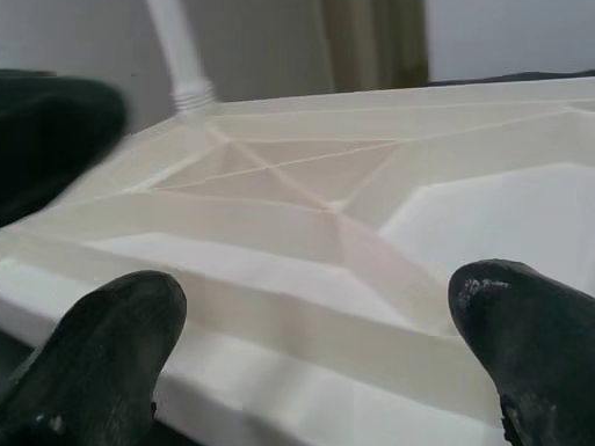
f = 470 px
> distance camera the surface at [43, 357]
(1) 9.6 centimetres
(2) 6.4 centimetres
(2)
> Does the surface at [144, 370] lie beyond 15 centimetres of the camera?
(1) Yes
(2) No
(2)
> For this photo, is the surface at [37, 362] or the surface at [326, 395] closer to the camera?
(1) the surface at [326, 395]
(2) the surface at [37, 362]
(2)
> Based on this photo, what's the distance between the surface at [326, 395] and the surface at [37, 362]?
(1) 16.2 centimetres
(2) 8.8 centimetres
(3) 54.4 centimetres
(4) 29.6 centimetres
(2)
